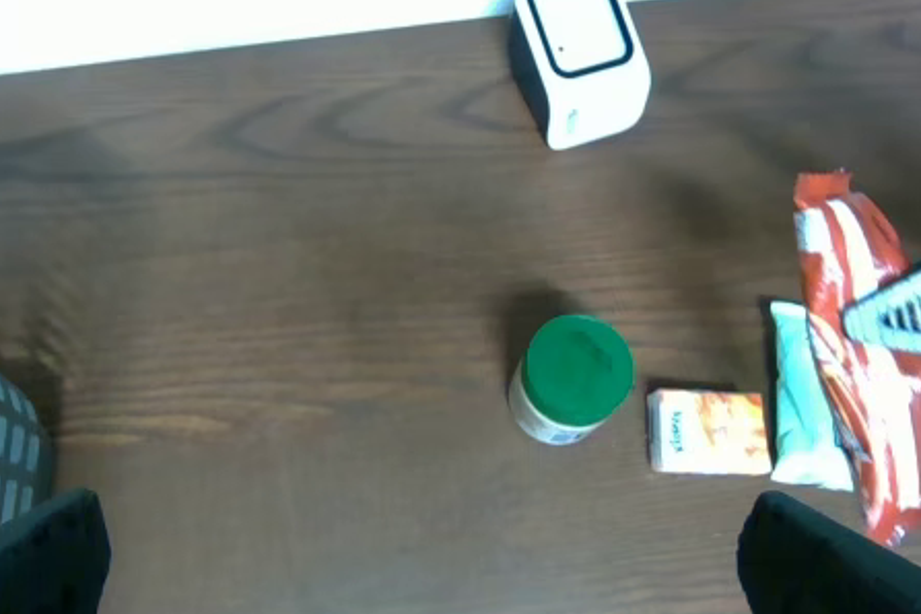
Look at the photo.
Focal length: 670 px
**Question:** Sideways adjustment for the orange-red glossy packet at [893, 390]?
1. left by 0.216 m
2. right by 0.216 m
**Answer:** 2. right by 0.216 m

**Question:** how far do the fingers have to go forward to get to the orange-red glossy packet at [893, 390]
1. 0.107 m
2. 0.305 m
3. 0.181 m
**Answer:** 3. 0.181 m

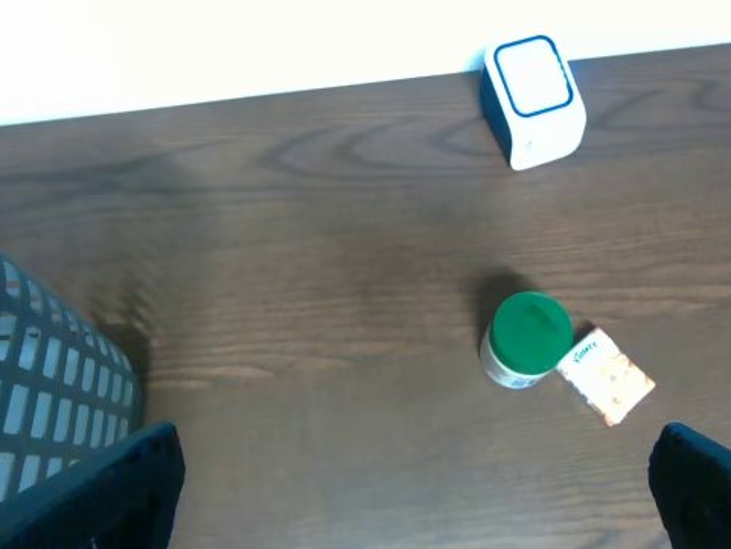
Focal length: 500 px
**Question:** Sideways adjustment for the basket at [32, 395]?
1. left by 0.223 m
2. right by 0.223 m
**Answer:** 1. left by 0.223 m

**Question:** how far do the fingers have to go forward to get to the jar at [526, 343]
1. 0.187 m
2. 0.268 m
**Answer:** 2. 0.268 m

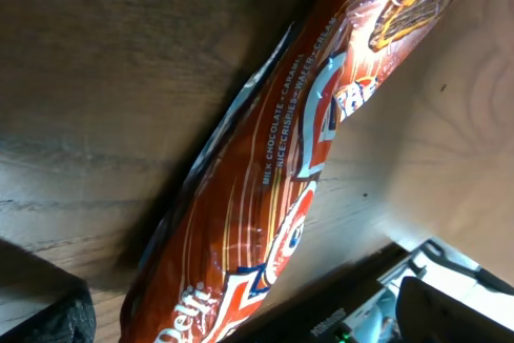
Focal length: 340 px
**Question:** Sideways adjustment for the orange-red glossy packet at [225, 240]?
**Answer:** left by 0.002 m

